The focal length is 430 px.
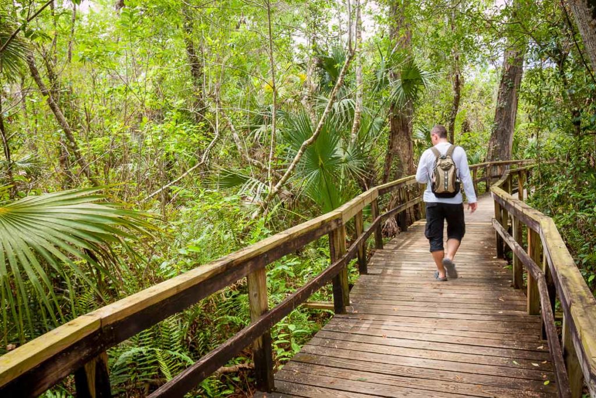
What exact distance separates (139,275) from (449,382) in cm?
330

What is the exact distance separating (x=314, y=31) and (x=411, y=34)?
8.79ft

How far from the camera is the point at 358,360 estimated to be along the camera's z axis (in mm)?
3385

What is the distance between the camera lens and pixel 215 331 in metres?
4.43

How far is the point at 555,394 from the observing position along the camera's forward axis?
2699mm

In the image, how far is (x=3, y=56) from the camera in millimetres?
4512

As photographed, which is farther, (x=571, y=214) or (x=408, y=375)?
(x=571, y=214)

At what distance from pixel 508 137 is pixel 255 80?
1089 centimetres

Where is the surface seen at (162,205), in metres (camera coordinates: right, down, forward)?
(-1.89, 0.09, 5.95)

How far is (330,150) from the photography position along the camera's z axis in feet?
21.8

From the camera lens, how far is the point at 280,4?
9.48 meters

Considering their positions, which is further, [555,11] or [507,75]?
[507,75]

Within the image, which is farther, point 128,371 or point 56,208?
point 128,371

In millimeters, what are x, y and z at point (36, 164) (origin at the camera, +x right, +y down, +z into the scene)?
(-3465, -462, 5648)

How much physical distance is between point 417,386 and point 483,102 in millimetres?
25758

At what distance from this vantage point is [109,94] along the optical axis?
7.21 metres

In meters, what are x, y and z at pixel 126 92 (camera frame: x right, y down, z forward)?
(-2.77, -1.71, 6.88)

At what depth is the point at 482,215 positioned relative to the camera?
33.9ft

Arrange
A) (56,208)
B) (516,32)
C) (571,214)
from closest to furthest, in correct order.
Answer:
(56,208) < (571,214) < (516,32)

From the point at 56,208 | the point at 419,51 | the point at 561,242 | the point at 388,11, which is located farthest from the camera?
the point at 419,51

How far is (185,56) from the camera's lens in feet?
33.4

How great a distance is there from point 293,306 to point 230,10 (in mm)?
6985

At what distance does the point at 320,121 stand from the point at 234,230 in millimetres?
2126
